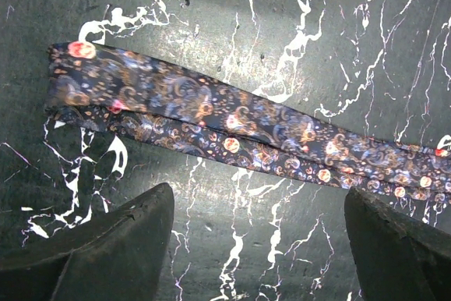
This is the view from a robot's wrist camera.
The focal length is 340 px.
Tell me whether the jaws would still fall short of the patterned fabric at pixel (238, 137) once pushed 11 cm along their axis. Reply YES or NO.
NO
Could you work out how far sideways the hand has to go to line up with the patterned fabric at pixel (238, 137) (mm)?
left by 16
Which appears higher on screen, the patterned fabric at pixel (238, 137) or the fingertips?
the patterned fabric at pixel (238, 137)
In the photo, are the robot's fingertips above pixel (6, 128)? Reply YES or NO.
NO
